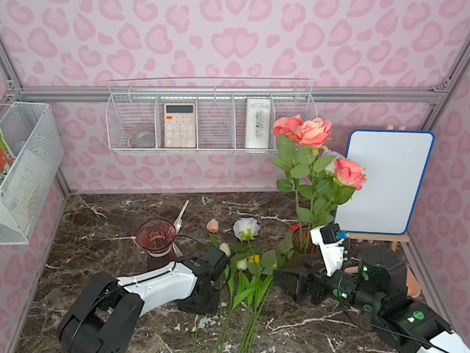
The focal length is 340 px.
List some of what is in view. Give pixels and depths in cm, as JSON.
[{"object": "white remote control", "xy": [258, 117], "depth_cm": 93.8}, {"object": "white mesh side basket", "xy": [10, 215], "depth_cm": 73.5}, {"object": "round metal tin", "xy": [142, 140], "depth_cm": 95.0}, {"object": "pink calculator", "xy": [179, 118], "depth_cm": 95.5}, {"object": "blue framed whiteboard", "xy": [395, 163], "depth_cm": 90.3}]
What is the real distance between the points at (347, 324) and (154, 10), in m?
0.938
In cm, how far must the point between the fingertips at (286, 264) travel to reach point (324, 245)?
11.2
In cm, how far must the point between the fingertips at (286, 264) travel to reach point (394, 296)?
22.2
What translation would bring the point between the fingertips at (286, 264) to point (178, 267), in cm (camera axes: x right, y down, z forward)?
-22.2, -0.1, -5.8
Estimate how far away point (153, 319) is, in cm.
92.6
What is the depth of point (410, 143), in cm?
88.5
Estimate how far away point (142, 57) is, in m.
0.918
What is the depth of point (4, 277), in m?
0.932
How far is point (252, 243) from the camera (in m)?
1.061
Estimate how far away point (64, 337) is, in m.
0.507
